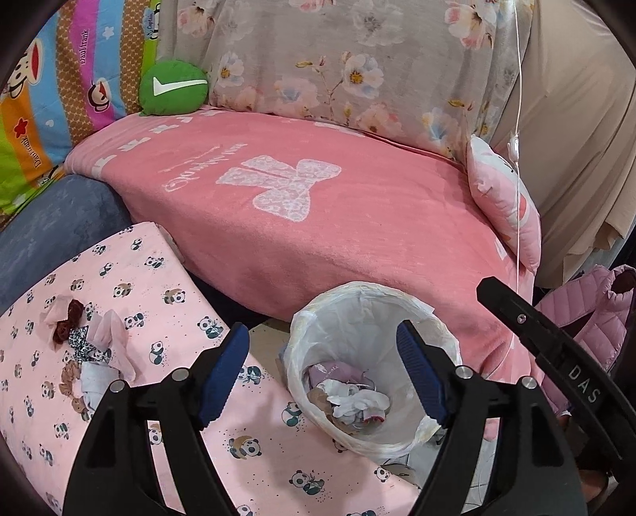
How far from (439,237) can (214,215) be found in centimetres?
43.1

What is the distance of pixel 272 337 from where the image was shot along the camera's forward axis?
0.533 m

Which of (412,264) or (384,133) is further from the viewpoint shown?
(384,133)

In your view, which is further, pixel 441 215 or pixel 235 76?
pixel 235 76

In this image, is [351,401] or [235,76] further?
[235,76]

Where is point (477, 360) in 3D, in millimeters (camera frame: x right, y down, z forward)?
(296, 192, 375)

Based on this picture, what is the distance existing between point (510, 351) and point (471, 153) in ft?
1.926

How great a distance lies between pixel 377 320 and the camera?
1.334 ft

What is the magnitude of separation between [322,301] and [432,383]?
25.8cm

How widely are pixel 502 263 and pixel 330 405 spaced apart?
1.622 feet

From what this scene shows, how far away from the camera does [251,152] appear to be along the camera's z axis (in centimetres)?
56.9

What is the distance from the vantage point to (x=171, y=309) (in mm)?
286

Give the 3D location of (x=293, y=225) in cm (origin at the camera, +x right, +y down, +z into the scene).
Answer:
(-4.9, -5.7, 39.4)

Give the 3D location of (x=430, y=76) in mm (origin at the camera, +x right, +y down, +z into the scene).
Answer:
(361, -620, 594)

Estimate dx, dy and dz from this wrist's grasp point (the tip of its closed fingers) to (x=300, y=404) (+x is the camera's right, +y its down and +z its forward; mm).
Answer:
(-24, 119, 97)

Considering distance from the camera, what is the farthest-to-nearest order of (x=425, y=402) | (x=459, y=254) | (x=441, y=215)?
(x=441, y=215)
(x=459, y=254)
(x=425, y=402)

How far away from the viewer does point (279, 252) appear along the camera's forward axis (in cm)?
39.8

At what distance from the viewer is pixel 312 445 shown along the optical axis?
0.685 feet

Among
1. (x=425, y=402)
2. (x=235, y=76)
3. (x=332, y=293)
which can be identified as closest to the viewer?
(x=425, y=402)

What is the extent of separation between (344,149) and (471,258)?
47.5cm

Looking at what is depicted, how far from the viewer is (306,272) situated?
0.407 metres

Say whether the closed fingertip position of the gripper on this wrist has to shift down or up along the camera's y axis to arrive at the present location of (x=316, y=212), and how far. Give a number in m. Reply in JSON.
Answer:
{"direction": "up", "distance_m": 0.121}

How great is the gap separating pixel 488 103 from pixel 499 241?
1.627 feet

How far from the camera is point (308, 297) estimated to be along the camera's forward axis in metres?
0.439

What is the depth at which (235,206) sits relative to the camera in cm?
39.9

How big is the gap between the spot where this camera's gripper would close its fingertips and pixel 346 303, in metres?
0.244

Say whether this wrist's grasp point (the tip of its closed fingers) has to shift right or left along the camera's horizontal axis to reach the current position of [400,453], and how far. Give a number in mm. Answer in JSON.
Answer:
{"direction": "right", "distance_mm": 83}
